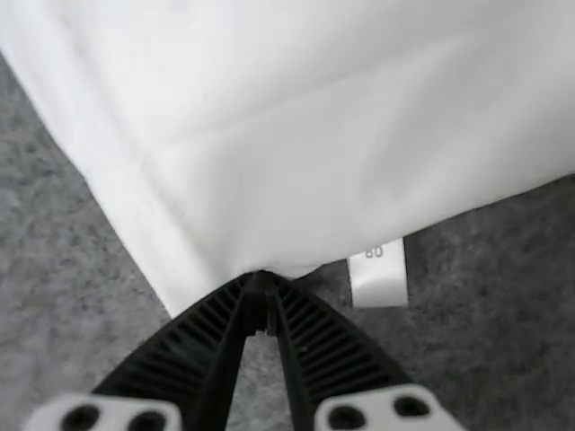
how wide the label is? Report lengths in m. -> 0.016 m.
